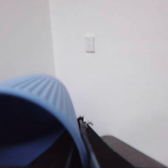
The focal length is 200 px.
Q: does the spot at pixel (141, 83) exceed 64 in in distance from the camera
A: Nope.
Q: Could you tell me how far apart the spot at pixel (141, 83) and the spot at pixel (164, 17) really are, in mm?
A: roughly 273 mm
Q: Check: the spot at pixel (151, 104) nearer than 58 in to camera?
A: Yep.
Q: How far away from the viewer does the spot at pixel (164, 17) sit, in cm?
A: About 73.0 cm from the camera.
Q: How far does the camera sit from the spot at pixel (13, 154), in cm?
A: 16.1 cm from the camera.
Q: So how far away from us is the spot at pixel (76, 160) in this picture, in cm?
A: 10.2 cm.
